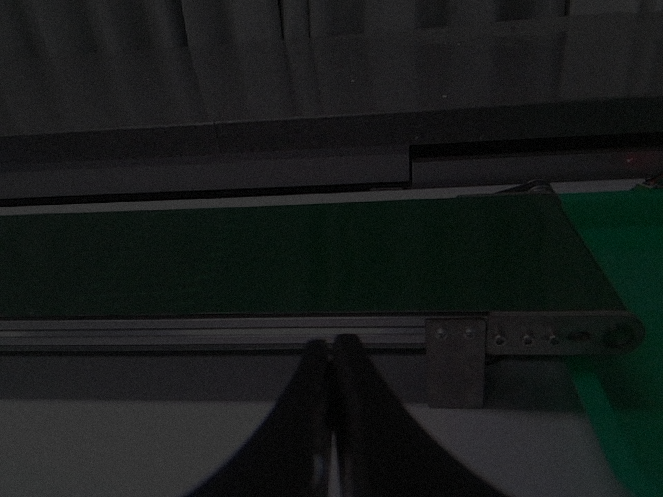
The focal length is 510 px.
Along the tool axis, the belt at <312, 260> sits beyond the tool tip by 0.22 m.
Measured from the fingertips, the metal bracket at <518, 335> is 0.19 m away.
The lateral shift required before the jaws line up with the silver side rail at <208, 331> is 0.08 m left.
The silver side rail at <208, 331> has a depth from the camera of 0.31 m.
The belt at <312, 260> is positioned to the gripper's left.
